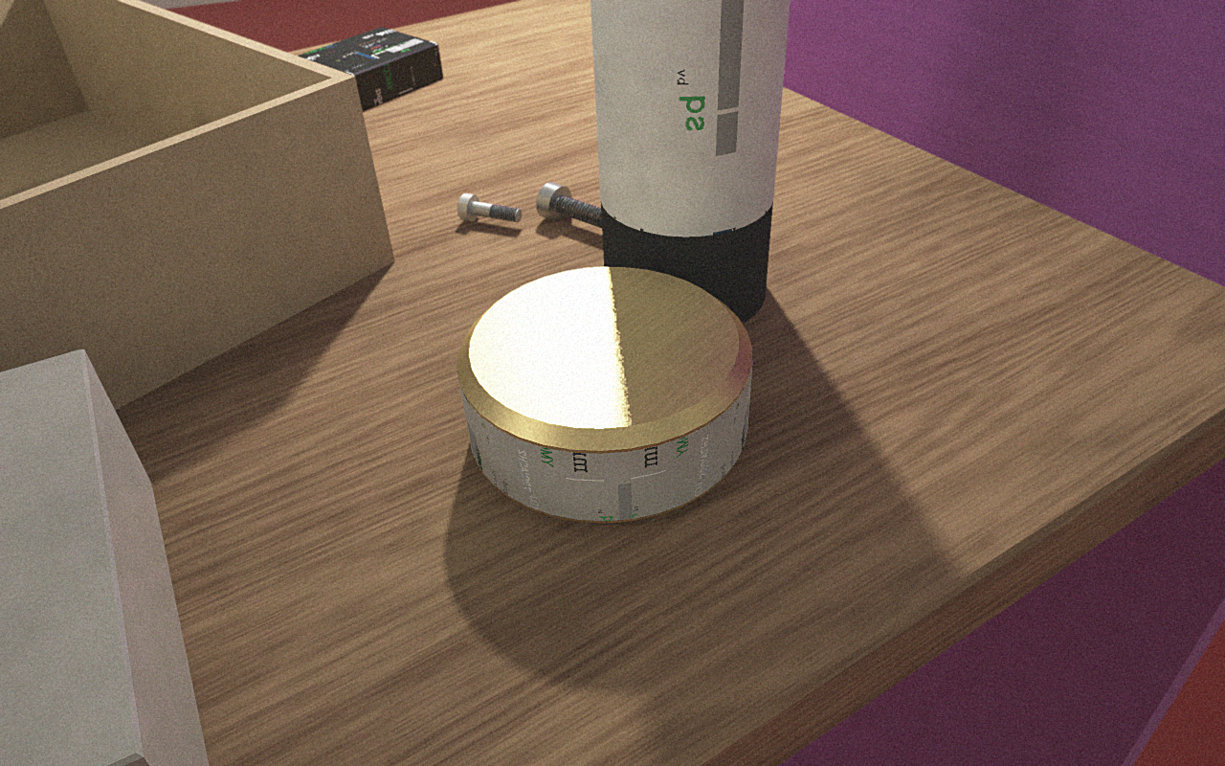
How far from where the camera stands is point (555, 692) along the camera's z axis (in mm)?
213

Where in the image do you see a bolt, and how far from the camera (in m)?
(477, 209), 0.383 m

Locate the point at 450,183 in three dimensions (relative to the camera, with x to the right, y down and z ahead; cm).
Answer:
(-7.4, -9.1, 41.8)

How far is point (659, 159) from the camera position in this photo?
0.280 m

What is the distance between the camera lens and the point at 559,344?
0.260m

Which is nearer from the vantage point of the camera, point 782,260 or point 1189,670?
point 782,260

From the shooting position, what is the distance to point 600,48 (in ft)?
0.898

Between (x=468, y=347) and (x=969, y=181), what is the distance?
25.5 centimetres

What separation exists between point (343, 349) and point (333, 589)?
10.8 cm

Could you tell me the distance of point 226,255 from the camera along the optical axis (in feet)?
1.011

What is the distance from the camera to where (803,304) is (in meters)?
0.332

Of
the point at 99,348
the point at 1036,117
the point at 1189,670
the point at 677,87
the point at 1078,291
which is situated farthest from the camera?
the point at 1189,670

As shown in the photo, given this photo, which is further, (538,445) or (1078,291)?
(1078,291)

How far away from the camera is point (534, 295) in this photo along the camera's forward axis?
0.280m

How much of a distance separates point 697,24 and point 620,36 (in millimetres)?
24

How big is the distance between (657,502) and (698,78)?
4.76 inches

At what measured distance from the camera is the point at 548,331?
26.5 cm

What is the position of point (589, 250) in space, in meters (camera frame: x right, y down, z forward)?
(-0.009, -0.053, 0.368)
